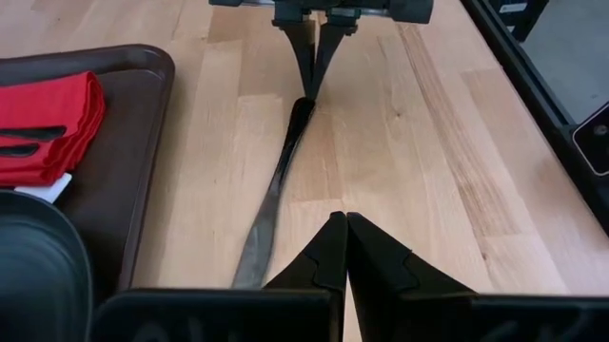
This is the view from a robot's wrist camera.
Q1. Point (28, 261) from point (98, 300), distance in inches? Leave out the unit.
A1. 3.6

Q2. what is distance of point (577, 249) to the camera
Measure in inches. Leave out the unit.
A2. 8.7

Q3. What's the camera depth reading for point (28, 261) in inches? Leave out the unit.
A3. 8.9

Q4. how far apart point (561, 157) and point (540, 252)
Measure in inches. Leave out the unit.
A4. 3.9

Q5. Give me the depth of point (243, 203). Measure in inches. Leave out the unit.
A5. 10.1

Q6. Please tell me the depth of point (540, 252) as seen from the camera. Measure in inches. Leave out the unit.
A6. 8.7

